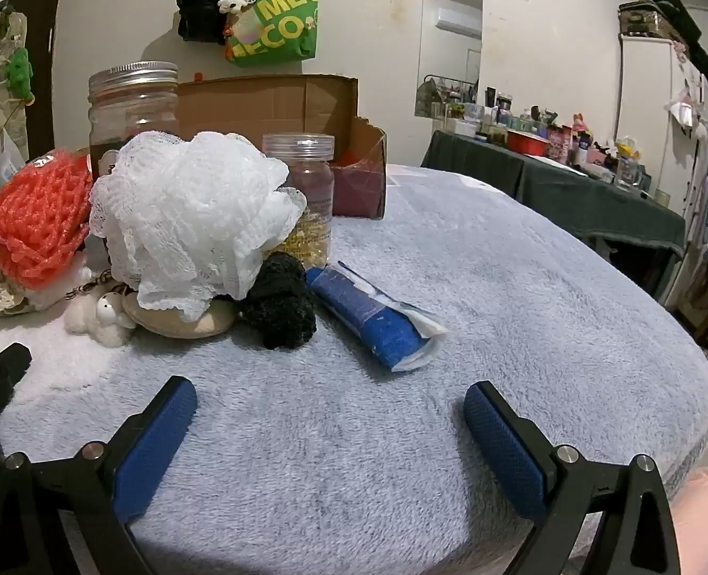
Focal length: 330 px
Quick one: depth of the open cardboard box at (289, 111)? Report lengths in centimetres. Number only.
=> 43
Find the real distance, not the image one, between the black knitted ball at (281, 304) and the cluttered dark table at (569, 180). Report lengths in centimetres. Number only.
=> 97
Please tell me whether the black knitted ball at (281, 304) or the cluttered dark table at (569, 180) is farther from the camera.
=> cluttered dark table
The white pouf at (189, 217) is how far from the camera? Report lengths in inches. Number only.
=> 4
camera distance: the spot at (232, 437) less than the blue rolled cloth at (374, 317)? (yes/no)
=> Yes
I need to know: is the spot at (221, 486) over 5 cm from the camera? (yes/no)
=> Yes
